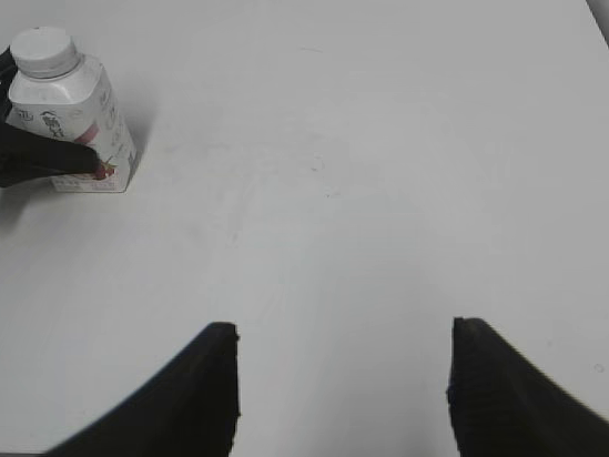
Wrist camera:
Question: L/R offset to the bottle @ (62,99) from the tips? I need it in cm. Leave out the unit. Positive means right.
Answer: -18.6

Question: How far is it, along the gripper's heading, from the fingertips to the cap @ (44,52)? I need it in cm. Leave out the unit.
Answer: 27.8

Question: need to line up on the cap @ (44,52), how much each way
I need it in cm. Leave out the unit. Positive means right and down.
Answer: -18.8, -4.1

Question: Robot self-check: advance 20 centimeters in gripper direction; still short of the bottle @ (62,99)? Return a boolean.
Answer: true

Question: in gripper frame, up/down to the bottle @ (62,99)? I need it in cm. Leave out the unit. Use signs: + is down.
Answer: -1.0

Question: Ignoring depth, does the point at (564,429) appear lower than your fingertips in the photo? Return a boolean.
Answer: true

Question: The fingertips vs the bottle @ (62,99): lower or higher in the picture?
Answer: lower

